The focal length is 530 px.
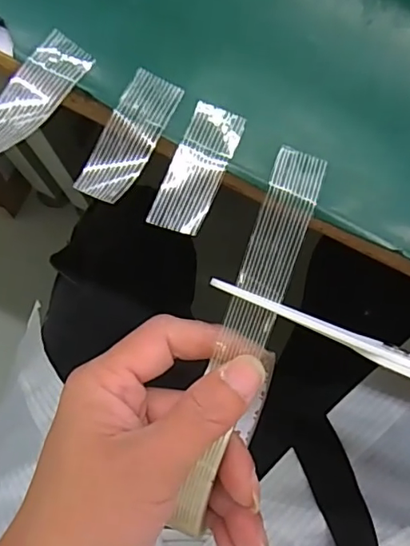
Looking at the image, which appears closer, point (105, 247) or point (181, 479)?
point (181, 479)

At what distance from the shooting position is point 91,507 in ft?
0.598

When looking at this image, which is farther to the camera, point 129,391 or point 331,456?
point 331,456

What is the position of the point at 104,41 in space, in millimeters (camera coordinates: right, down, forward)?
(-40, -90, 219)

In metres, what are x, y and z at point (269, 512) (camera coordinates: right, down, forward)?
(0.041, 0.153, 0.329)

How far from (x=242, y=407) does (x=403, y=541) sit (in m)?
0.205

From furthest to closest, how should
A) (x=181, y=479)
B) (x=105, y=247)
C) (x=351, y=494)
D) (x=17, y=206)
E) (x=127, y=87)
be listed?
(x=17, y=206) → (x=105, y=247) → (x=351, y=494) → (x=127, y=87) → (x=181, y=479)

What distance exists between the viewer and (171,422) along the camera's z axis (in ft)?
0.645

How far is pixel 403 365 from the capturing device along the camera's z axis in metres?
0.187

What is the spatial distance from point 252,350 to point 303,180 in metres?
0.071

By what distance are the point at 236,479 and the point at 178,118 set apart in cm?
14.4

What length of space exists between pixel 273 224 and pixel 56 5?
0.121 meters

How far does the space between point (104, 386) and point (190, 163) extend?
0.095 metres

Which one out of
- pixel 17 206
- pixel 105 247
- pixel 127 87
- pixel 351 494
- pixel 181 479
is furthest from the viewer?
pixel 17 206

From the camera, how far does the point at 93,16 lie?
222 millimetres

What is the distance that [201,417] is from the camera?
19.6 cm

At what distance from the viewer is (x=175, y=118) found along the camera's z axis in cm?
21.5

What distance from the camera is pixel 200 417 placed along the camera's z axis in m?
0.196

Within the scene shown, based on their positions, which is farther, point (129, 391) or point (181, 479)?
point (129, 391)

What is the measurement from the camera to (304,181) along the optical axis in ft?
0.706

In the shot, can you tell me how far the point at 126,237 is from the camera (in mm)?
465

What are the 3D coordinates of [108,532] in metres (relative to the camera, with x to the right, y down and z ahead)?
(-0.035, 0.093, 0.182)

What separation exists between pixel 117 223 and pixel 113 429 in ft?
0.949
